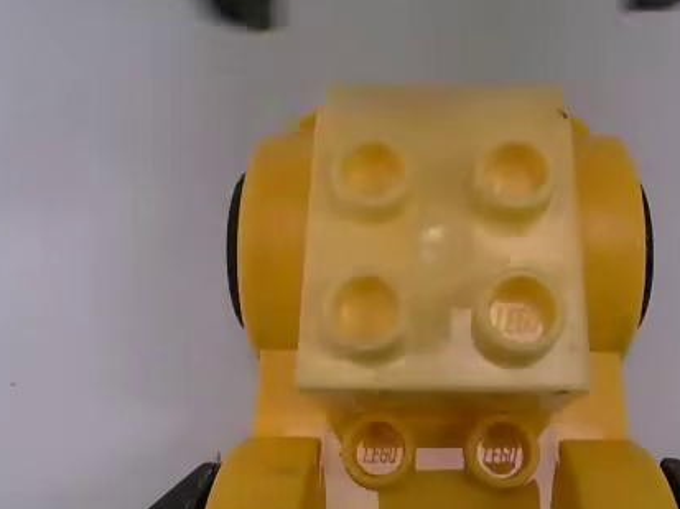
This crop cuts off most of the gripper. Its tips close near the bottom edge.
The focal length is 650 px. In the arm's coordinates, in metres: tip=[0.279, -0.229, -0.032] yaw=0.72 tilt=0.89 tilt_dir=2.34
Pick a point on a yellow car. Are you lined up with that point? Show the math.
Yellow car: pixel (447, 508)
Where the gripper would land if it went straight down: (422, 503)
Gap right in the picture: about 0.004 m
Gap up in the picture: about -0.001 m
Picture right, in the arm's axes = (cos(yaw), sin(yaw)) = (cos(0.72), sin(0.72)) = (0.752, 0.659)
Picture up, in the arm's axes = (-sin(yaw), cos(yaw)) = (-0.659, 0.752)
Move = gap right * picture right + gap up * picture up = 0.004 * (0.752, 0.659) + (-0.001) * (-0.659, 0.752) = (0.004, 0.002) m
Goal = tip + move = (0.279, -0.229) + (0.004, 0.002) = (0.283, -0.227) m
Length of the move = sqrt(0.004^2 + 0.002^2) = 0.004 m
Lined up (within 0.02 m)? 0.004 < 0.02, so yes
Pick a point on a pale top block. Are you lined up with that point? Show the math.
Pale top block: pixel (437, 239)
Where the gripper would land if it went straight down: (422, 503)
Gap right in the picture: about 0.005 m
Gap up in the picture: about 0.027 m
Picture right, in the arm's axes = (cos(yaw), sin(yaw)) = (cos(0.72), sin(0.72)) = (0.752, 0.659)
Picture up, in the arm's axes = (-sin(yaw), cos(yaw)) = (-0.659, 0.752)
Move = gap right * picture right + gap up * picture up = 0.005 * (0.752, 0.659) + 0.027 * (-0.659, 0.752) = (-0.014, 0.024) m
Goal = tip + move = (0.279, -0.229) + (-0.014, 0.024) = (0.265, -0.205) m
Length of the move = sqrt((-0.014)^2 + 0.024^2) = 0.028 m
Lined up (within 0.02 m)? 0.028 >= 0.02, so no
